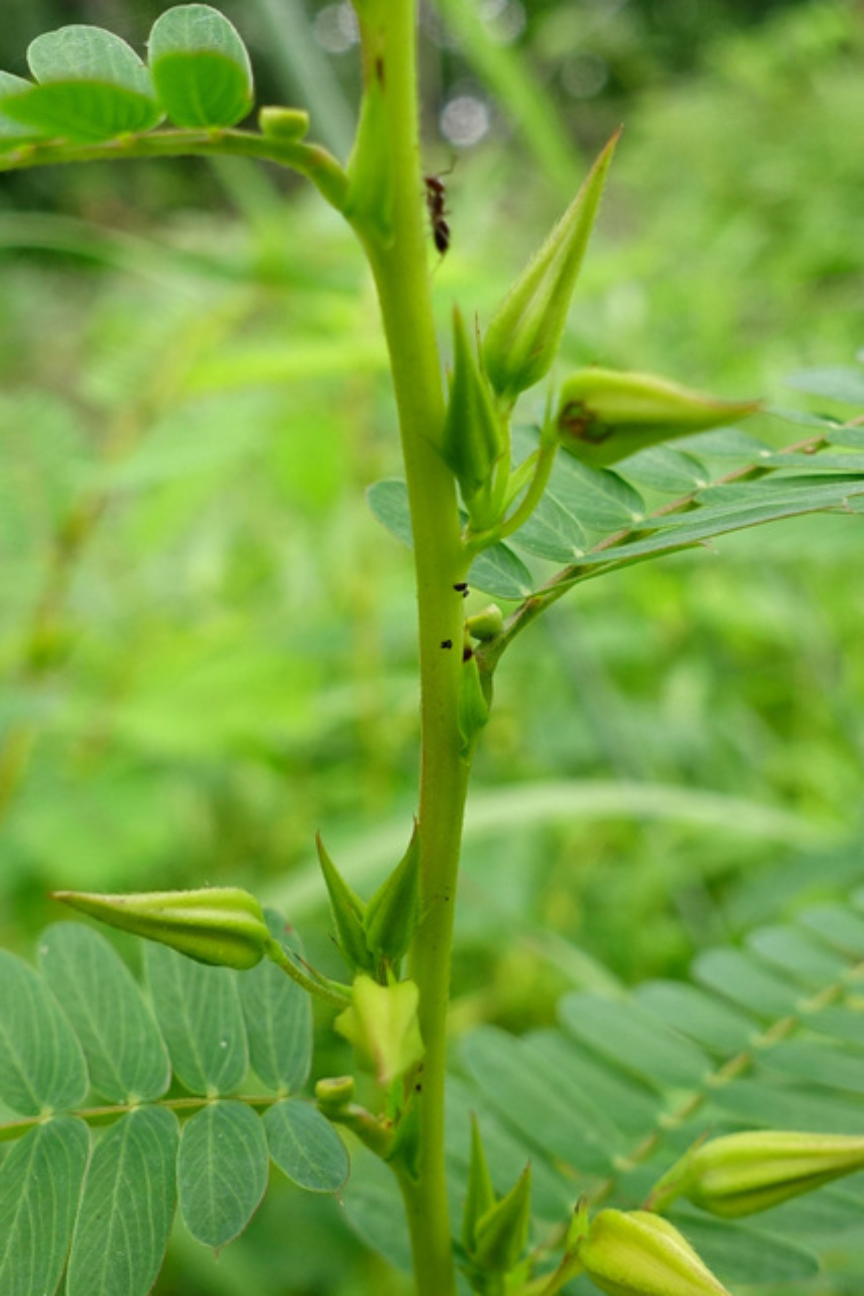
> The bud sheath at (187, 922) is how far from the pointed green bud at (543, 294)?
roughly 37 millimeters
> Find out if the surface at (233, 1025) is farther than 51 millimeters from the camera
Yes
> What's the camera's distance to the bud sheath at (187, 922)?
Roughly 92 millimeters from the viewpoint.
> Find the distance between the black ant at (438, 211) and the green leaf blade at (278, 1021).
Roughly 52 millimeters in a straight line.
